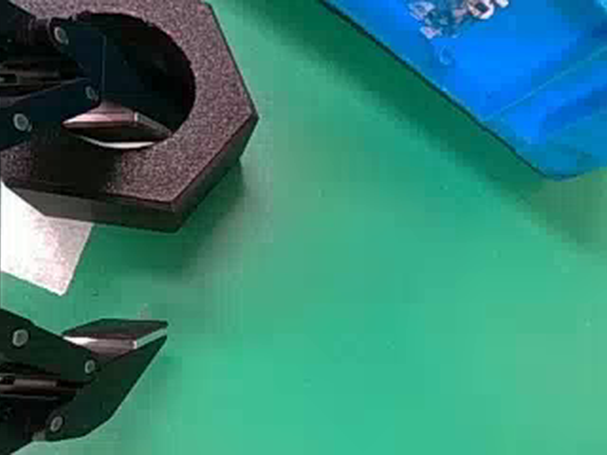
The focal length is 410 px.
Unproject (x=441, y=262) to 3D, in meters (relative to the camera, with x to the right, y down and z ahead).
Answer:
(0.082, 0.021, 0.238)

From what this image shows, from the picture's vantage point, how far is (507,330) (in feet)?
0.80

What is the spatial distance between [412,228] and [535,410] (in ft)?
0.46

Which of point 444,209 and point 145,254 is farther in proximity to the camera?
point 444,209

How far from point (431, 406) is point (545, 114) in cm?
18.2

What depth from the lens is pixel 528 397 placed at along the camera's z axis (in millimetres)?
239

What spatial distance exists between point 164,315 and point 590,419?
0.27 meters

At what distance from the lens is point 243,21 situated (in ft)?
0.75

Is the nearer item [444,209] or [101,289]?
[101,289]

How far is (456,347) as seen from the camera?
231mm

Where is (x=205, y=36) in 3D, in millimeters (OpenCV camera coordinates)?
(-36, -72, 159)

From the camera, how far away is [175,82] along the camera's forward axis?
165mm

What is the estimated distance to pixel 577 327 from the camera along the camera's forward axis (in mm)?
261

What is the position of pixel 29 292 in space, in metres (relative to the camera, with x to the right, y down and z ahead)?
(-0.111, 0.027, 0.177)

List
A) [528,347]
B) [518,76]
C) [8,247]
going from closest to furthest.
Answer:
[8,247], [518,76], [528,347]

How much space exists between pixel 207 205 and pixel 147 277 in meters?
0.04

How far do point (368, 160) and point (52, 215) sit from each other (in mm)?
156

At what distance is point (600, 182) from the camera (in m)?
0.29

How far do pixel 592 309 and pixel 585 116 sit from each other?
141mm

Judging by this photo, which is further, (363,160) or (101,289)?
(363,160)

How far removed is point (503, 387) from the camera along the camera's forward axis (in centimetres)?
23.5

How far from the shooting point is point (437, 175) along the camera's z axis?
0.25 metres

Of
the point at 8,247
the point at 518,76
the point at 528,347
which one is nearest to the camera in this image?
the point at 8,247
